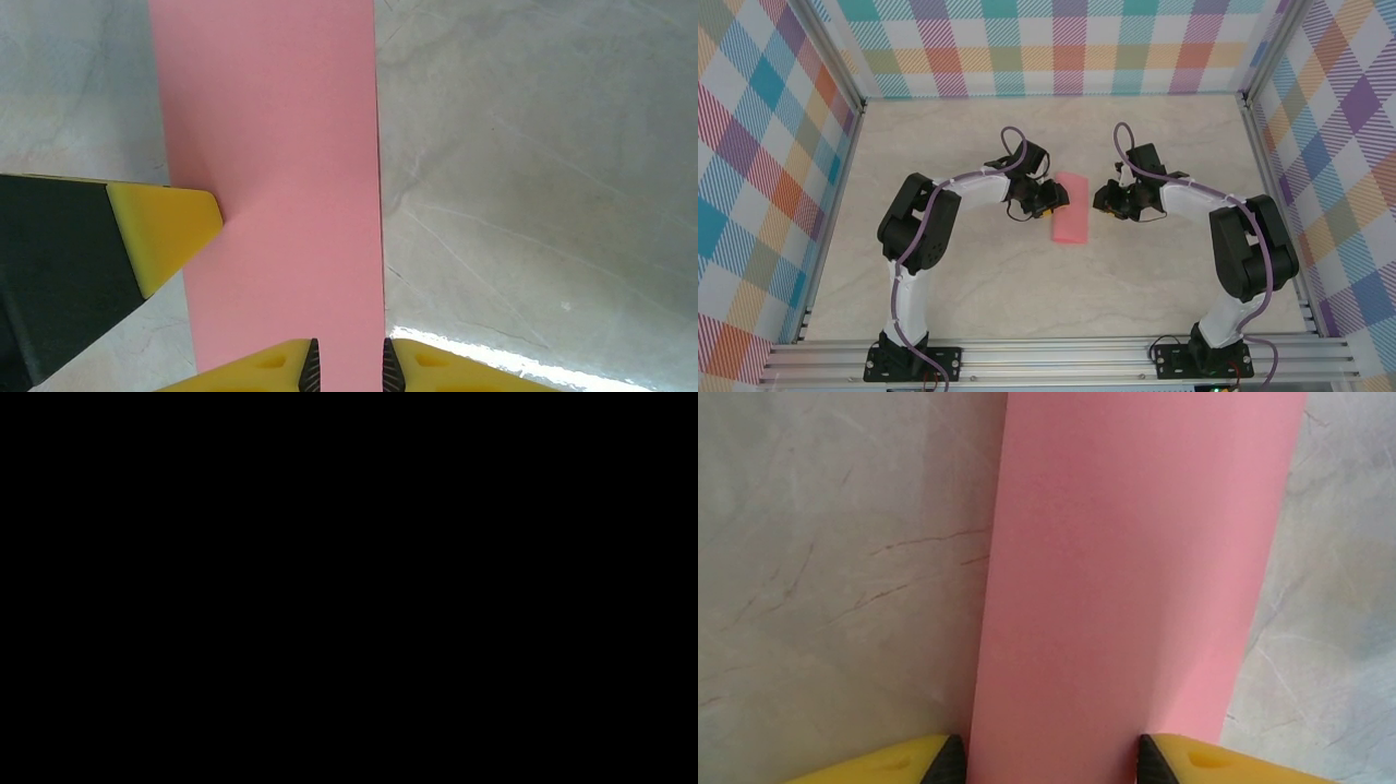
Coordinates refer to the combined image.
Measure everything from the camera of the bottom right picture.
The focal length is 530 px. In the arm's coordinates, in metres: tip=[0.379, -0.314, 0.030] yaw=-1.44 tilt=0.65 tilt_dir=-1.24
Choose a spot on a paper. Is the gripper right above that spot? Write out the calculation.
Paper: pixel (1147, 505)
Spot straight below the gripper: (1048, 759)
Gap right in the picture ~ 0.018 m
Gap up in the picture ~ 0.044 m
Picture right, in the arm's axes = (cos(yaw), sin(yaw)) = (cos(-1.44), sin(-1.44)) = (0.130, -0.991)
Picture up, in the arm's axes = (-sin(yaw), cos(yaw)) = (0.991, 0.130)
Move = gap right * picture right + gap up * picture up = 0.018 * (0.130, -0.991) + 0.044 * (0.991, 0.130) = (0.046, -0.012) m
New position = tip + move = (0.379, -0.314) + (0.046, -0.012) = (0.425, -0.326) m
Distance to move = sqrt(0.046**2 + (-0.012)**2) = 0.048 m
Lined up (within 0.02 m)? 0.048 >= 0.02, so no
